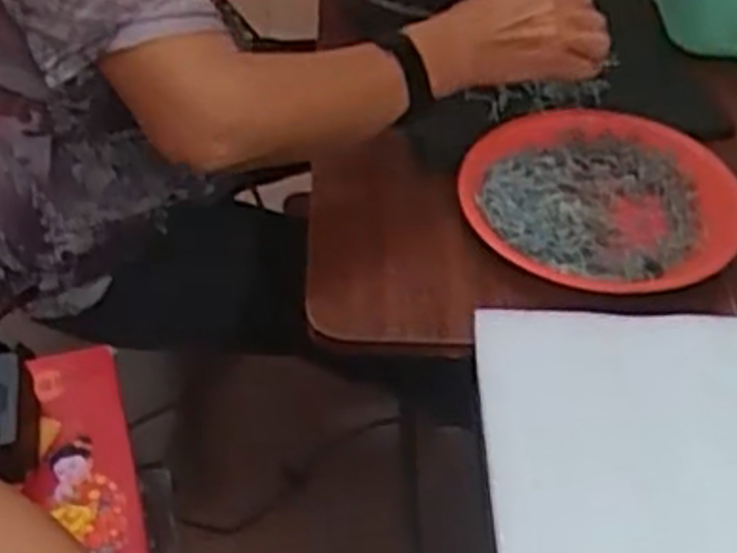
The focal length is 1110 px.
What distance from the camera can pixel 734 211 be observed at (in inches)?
30.96

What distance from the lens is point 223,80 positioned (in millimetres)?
664

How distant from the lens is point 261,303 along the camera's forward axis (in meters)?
0.95

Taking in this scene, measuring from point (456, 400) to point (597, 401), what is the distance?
751 mm

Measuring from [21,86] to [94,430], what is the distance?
0.26m

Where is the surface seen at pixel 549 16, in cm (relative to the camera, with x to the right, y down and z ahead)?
(12.8, -18.5, 81.3)

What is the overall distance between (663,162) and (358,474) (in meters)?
0.55

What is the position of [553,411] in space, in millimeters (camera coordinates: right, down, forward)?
(66, 48, 400)

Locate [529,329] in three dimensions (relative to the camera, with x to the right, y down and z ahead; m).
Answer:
(0.061, 0.021, 0.433)

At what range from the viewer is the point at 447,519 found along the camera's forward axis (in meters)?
1.21

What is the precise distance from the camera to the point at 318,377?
118.4 centimetres

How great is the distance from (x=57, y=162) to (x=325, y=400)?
455 mm

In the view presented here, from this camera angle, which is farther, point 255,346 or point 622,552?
point 255,346

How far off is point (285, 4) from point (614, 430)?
775 millimetres

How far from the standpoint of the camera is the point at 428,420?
117.9cm

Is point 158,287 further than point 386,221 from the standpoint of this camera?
Yes

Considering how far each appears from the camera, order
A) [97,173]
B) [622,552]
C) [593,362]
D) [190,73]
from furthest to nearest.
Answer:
[97,173] → [190,73] → [593,362] → [622,552]

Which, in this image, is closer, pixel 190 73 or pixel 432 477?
pixel 190 73

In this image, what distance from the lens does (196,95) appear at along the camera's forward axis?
0.67 meters

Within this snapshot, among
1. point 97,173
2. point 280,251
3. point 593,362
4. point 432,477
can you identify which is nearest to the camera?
point 593,362

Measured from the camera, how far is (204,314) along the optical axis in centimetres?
94.7

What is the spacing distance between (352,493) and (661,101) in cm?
55.0

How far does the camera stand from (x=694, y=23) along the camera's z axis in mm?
967
